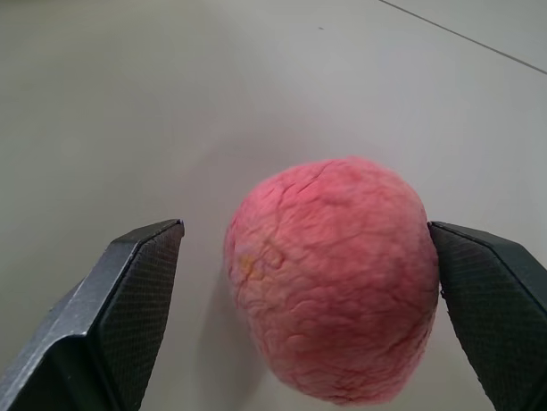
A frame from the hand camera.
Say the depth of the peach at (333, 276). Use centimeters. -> It's about 7 centimetres away.
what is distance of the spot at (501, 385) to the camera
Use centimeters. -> Its depth is about 7 centimetres.
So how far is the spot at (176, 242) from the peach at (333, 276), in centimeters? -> My estimate is 4 centimetres.
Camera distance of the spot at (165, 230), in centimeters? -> I'd say 8 centimetres.
